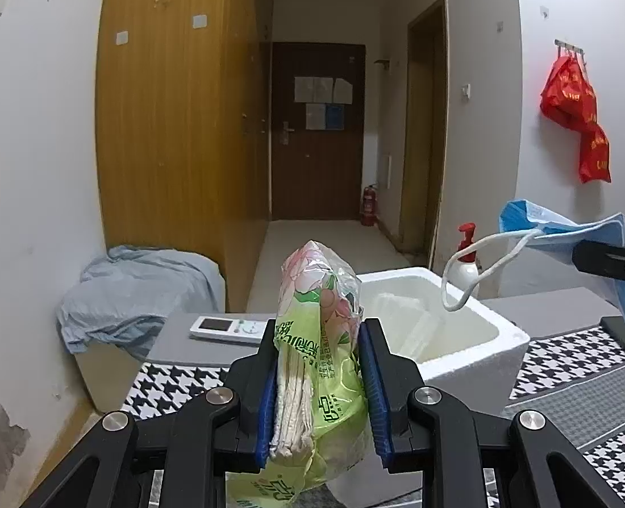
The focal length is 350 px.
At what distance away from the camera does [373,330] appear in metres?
0.111

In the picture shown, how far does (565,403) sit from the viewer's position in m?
0.352

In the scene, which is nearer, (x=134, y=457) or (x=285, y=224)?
(x=134, y=457)

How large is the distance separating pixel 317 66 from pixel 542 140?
2.906m

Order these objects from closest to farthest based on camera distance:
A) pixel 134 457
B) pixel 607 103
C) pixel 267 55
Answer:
pixel 134 457, pixel 607 103, pixel 267 55

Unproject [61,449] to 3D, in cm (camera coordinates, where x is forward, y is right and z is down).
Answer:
(90.8, -94.4, 74.4)

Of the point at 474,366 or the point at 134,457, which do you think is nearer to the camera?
the point at 134,457

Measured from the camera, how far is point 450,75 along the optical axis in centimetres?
186.4

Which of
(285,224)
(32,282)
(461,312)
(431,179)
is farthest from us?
(285,224)

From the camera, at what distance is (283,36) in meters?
3.349

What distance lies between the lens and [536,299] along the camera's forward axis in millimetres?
637

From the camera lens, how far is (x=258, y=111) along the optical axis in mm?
2639

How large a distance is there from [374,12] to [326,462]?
4293mm

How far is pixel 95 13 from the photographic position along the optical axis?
1031 mm

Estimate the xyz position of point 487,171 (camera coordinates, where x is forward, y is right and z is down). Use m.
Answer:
(1.571, 0.882, -0.410)

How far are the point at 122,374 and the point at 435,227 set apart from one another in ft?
6.774

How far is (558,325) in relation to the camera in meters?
0.534

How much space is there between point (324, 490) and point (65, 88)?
1457 millimetres

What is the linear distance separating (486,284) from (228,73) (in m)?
1.613

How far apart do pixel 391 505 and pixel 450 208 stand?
6.608 feet

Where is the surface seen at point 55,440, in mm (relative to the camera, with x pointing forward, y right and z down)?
(893, -948, 697)

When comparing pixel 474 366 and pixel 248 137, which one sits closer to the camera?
pixel 474 366

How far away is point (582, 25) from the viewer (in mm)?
1051
